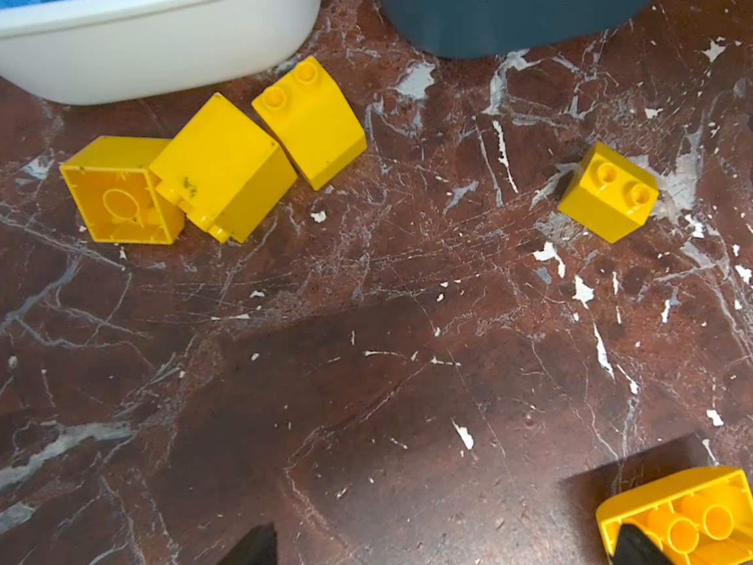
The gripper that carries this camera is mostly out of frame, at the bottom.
Distance from the fingertips to the yellow oblong lego near <696, 523>: 14 cm.
